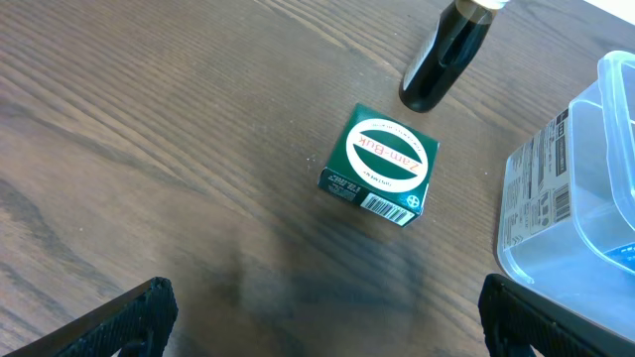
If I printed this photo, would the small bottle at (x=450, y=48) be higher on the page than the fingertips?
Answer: Yep
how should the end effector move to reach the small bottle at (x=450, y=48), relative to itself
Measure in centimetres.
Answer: Right by 8.9 cm, up by 5.7 cm, forward by 16.3 cm
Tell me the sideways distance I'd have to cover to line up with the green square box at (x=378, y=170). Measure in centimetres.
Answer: Right by 3.7 cm
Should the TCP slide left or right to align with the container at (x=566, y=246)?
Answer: Right
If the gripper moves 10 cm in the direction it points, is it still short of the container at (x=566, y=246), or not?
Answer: Nope
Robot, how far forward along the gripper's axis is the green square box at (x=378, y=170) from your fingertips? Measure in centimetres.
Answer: Roughly 11.2 cm
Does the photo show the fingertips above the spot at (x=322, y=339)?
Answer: Yep
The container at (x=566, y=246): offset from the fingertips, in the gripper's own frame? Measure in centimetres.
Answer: Right by 12.6 cm, down by 2.9 cm, forward by 6.0 cm
